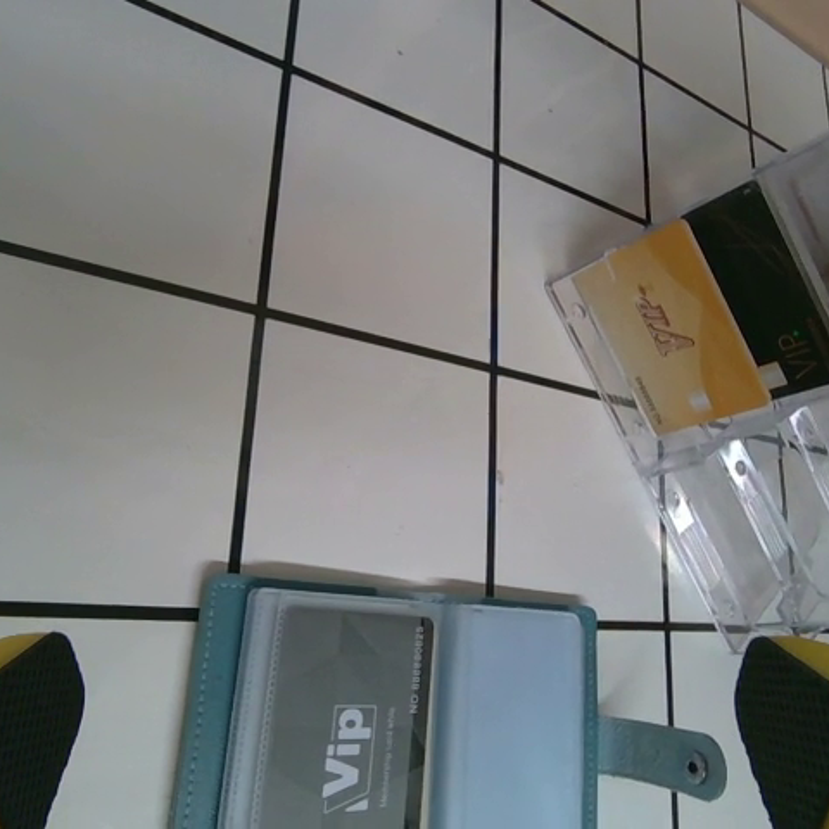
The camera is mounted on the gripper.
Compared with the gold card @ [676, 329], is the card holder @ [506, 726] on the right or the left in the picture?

Left

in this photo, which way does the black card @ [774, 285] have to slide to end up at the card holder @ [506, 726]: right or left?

Left

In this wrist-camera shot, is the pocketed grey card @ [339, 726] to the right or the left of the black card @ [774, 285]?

Left

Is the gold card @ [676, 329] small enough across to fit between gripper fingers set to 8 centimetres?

Yes

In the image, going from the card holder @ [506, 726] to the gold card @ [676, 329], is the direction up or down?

Up

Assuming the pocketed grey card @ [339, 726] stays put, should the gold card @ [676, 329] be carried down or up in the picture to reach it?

Down

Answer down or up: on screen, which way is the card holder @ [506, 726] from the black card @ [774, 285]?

Down

